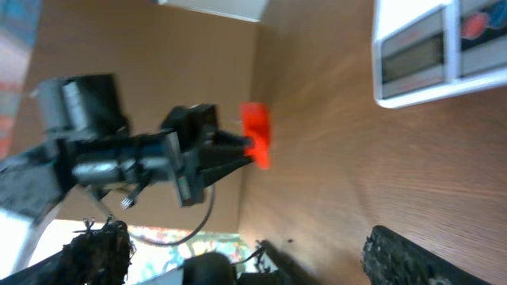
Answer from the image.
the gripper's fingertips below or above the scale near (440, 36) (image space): Below.
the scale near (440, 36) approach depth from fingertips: 12.5 cm.
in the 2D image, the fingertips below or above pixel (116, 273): Above.
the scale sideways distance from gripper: 13.4 cm to the right.
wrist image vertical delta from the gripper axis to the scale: 6.4 cm up.
